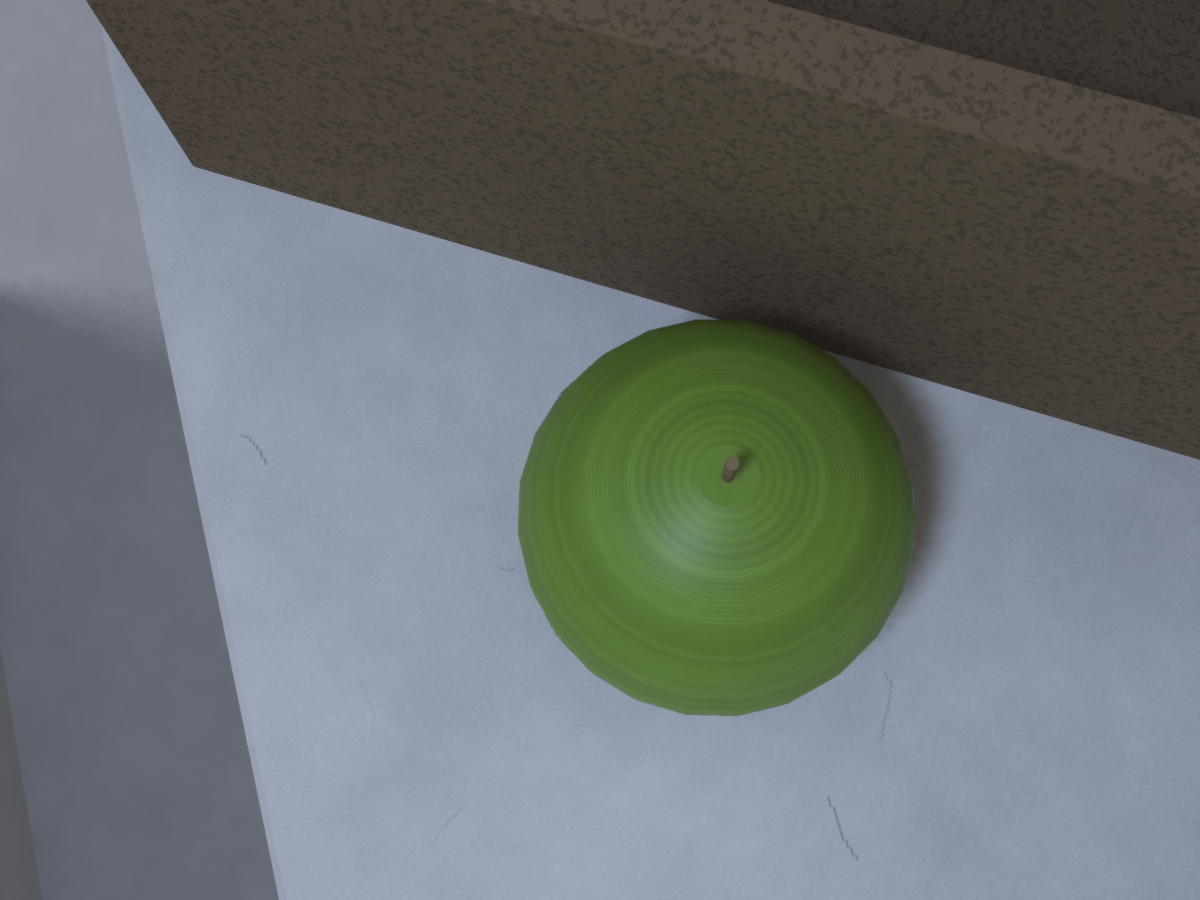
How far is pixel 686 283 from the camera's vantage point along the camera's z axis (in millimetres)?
342

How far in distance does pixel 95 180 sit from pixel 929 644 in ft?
3.458

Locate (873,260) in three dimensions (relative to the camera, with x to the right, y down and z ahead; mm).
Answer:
(55, -38, 297)

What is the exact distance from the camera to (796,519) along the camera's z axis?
0.272 meters

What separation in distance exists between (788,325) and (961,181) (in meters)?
0.096

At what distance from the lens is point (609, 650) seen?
28.5 cm

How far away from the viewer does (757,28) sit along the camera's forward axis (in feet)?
0.801

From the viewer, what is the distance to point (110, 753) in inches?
44.10

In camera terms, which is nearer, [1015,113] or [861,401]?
[1015,113]

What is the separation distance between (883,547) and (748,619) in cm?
3.1

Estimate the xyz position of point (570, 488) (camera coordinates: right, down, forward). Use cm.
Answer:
(-0.6, 0.7, 28.2)

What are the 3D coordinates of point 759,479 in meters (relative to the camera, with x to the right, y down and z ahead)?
(0.029, 0.005, 0.272)

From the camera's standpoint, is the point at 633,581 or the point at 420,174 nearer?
the point at 633,581

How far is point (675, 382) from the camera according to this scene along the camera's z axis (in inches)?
11.08

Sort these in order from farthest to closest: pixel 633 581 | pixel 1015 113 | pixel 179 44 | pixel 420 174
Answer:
pixel 420 174, pixel 179 44, pixel 633 581, pixel 1015 113

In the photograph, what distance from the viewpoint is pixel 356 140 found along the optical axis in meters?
0.321

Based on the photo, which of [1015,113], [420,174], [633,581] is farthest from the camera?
[420,174]

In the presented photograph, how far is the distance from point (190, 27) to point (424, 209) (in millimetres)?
74

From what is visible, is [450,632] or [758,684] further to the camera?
[450,632]

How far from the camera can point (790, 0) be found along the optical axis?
0.375m

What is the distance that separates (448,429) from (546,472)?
0.069 metres

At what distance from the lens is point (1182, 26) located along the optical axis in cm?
37.3

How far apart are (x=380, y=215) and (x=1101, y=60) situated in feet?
0.599
